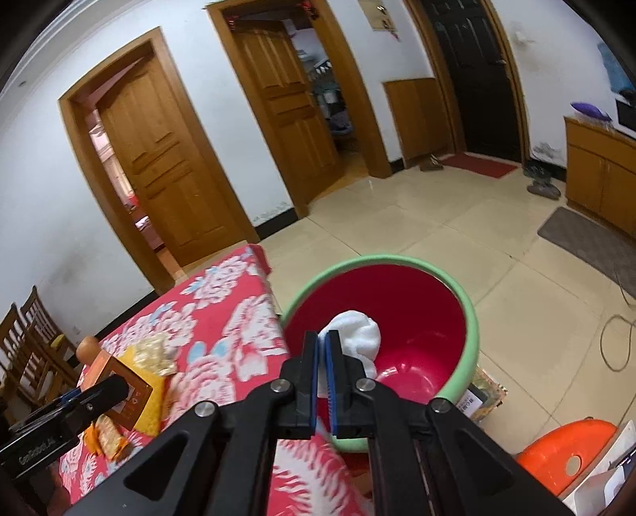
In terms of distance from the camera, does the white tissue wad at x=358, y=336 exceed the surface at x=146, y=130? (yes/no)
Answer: No
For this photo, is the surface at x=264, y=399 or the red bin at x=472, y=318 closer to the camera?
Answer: surface at x=264, y=399
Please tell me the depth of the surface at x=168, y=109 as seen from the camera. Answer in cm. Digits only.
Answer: 140
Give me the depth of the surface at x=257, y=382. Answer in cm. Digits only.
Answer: 21
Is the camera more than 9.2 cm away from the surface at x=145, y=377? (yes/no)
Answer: Yes
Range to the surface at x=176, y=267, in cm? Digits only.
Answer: 220
